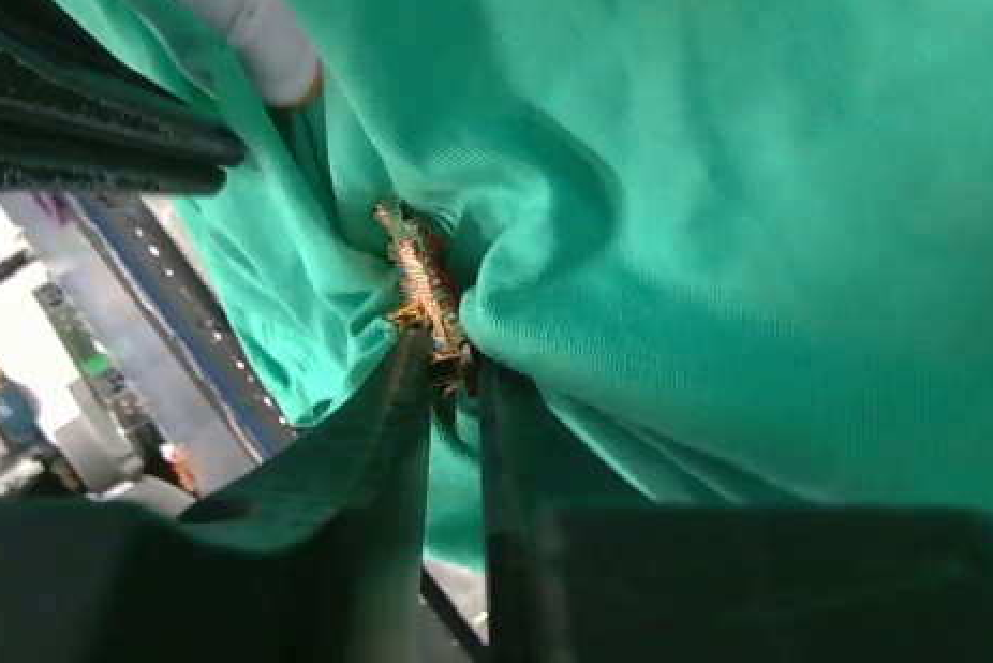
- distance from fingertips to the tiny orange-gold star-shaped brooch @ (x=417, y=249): 2 centimeters.
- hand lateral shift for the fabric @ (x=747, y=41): Right by 3 centimeters.
